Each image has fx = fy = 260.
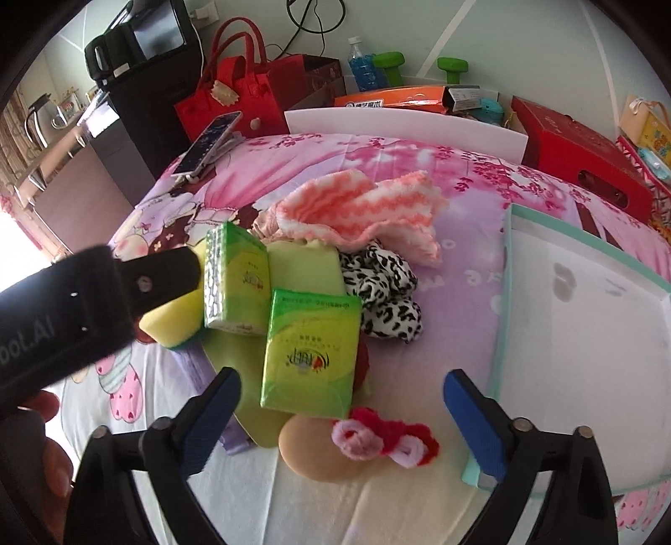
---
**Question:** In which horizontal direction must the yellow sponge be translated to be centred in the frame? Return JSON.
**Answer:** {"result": "right"}

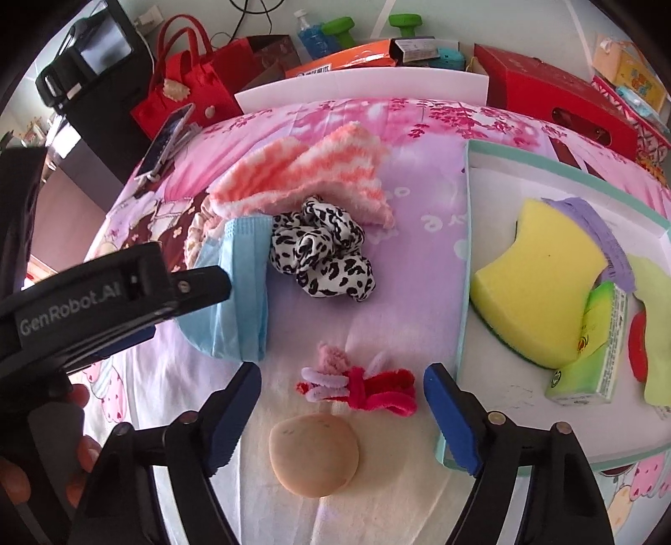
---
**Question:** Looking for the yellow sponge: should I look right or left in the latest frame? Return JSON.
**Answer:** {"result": "right"}

